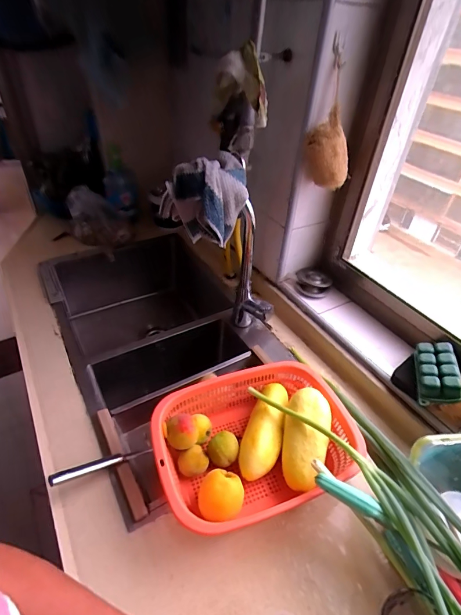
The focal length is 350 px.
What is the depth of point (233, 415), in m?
0.523
